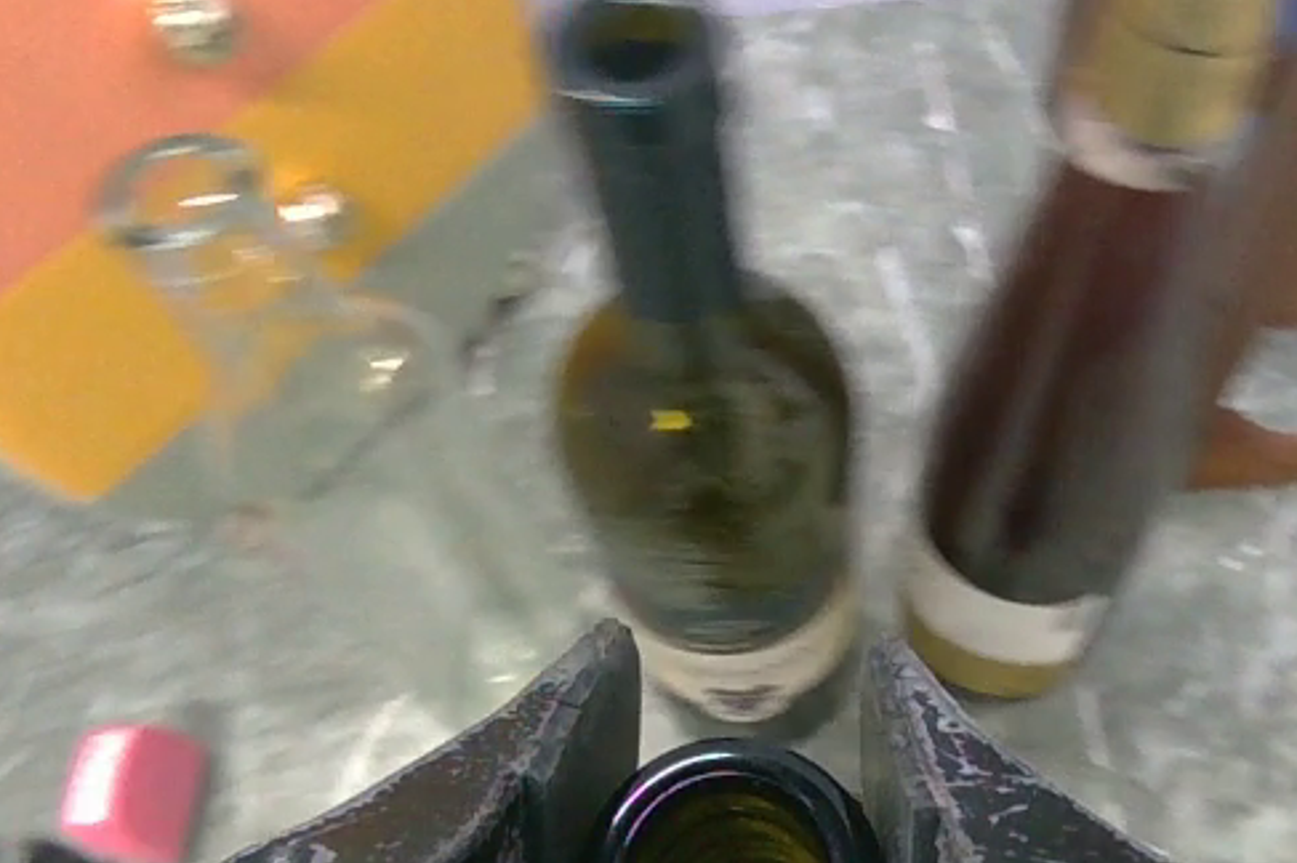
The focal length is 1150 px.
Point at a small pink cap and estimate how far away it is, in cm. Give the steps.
Pixel: (131, 789)
Edge pixels: (67, 781), (196, 805)
Size in the image = sqrt((196 - 67)^2 + (805 - 781)^2) = 131 px
Physical size ≈ 4.3 cm
Distance = focal length * physical size / size in the image = 1150 * 4.3 / 131 = 37.7 cm
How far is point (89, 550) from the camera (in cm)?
46.6
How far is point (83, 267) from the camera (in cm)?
32.0
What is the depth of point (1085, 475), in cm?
28.4
